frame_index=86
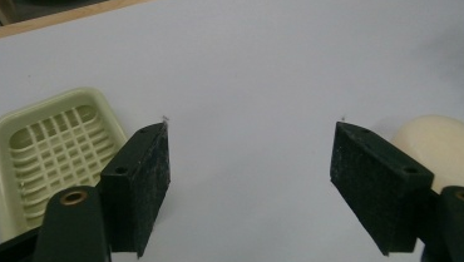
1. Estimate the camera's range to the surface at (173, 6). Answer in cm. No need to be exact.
37 centimetres
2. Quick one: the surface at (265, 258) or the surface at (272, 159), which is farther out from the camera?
The surface at (272, 159)
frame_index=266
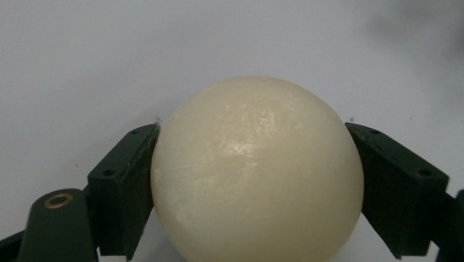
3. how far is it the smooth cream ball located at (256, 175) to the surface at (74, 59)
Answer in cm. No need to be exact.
13 centimetres
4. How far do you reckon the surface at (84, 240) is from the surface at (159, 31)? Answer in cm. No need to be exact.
13 centimetres
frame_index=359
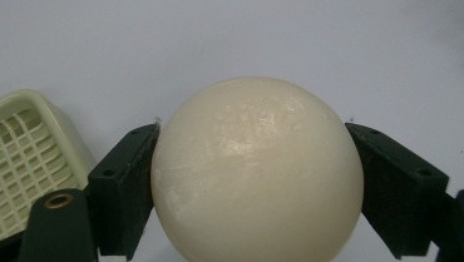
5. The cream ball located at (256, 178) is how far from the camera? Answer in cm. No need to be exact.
7 centimetres
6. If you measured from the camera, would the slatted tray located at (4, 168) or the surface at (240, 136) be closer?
The surface at (240, 136)
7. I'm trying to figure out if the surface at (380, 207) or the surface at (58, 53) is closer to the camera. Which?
The surface at (380, 207)
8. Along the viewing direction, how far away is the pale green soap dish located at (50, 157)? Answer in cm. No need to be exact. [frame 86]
19 centimetres
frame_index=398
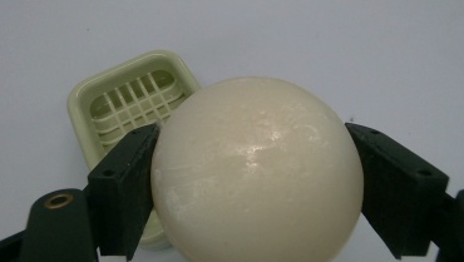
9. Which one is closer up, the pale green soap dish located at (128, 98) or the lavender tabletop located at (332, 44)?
The pale green soap dish
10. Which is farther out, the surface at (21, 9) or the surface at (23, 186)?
The surface at (21, 9)
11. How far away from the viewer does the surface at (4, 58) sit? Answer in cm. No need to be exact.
23 centimetres
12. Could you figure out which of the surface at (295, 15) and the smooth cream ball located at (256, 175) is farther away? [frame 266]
The surface at (295, 15)
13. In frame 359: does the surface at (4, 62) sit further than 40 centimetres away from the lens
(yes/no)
No
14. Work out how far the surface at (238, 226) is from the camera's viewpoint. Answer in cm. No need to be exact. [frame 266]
7 centimetres
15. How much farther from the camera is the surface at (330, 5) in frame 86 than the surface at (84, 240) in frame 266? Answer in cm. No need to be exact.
33 centimetres
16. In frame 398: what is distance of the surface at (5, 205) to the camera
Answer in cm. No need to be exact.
18 centimetres
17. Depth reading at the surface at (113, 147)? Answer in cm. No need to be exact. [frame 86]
20 centimetres
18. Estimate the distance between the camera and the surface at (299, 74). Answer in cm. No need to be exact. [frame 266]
15 centimetres
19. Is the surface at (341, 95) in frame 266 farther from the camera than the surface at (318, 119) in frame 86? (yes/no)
No
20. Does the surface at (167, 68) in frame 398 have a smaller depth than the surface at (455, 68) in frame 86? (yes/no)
Yes
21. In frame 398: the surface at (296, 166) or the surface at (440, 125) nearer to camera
The surface at (296, 166)
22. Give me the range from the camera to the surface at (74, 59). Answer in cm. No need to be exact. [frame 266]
15 centimetres
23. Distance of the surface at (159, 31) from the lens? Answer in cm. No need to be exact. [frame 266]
16 centimetres
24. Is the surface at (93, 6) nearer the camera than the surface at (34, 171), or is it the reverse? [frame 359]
The surface at (34, 171)
